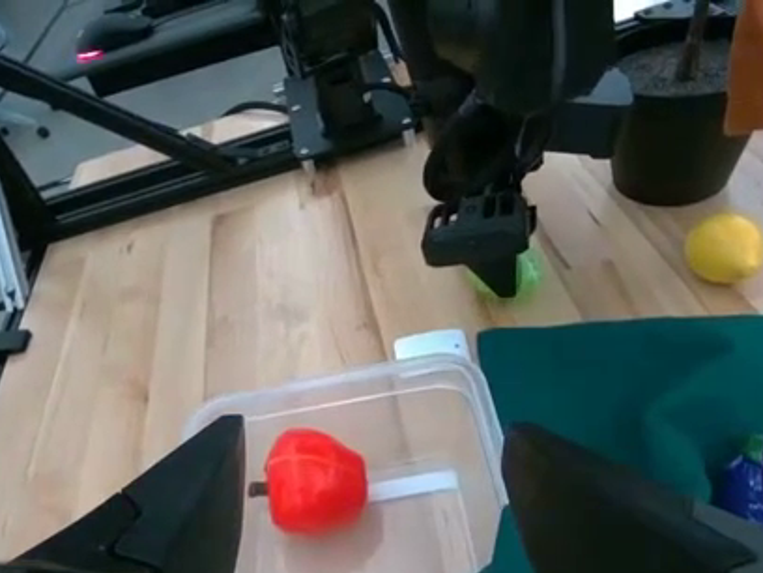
- Compared to the teal cloth at (655, 390), does the red tomato at (313, 467) lie to the left or the right in this wrist-camera image?
- Left.
- Is the lemon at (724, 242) currently positioned right of the claw? (yes/no)
- Yes.
- Which way in the image, up or down, should the robot move the lemon to put it at the teal cloth at (655, 390)?
- Down.
- Does pushing the gripper 0.4 m ahead make its fingertips undershoot the lemon? (yes/no)
- No.
- If the gripper has to avoid the red tomato at (313, 467), which way should it move vertically in the image, up or down?
- Up.
